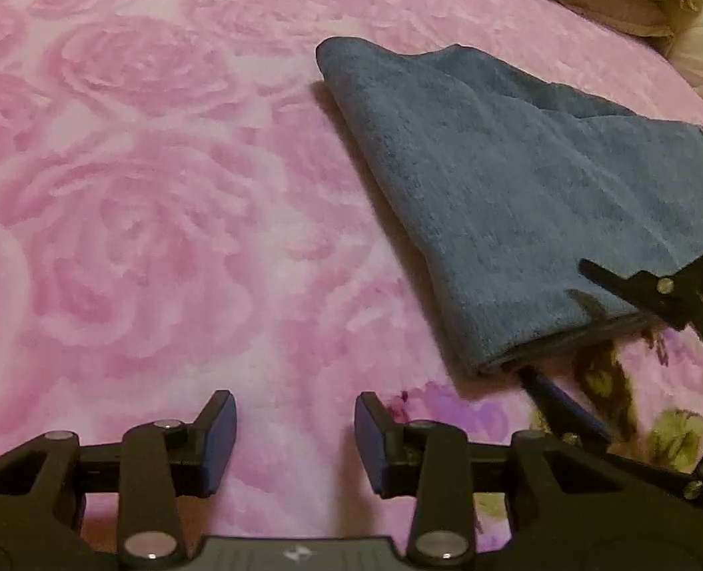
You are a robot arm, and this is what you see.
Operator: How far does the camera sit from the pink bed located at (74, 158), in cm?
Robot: 20.2 centimetres
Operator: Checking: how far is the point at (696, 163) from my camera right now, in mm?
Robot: 401 millimetres
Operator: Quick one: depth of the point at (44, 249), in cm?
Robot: 16.9 centimetres
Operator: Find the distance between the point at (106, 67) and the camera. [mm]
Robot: 253 millimetres
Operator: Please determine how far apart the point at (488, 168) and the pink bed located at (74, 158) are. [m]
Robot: 0.225 metres
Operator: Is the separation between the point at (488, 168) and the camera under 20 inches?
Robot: yes
